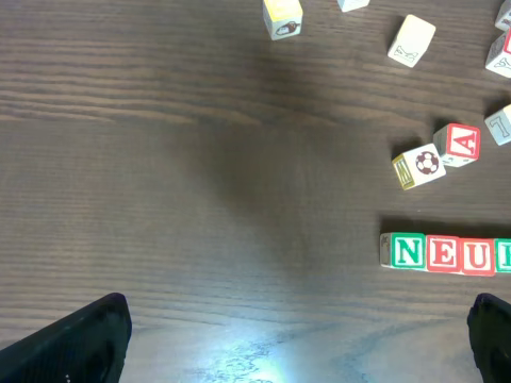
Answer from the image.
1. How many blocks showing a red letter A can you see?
There is one block showing a red letter A.
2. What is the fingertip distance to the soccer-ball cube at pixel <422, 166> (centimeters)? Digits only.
23.6
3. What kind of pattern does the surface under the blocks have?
Dark wood grain
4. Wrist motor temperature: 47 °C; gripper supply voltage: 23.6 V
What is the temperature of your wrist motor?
My wrist motor is at 47 °C.
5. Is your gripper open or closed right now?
Open
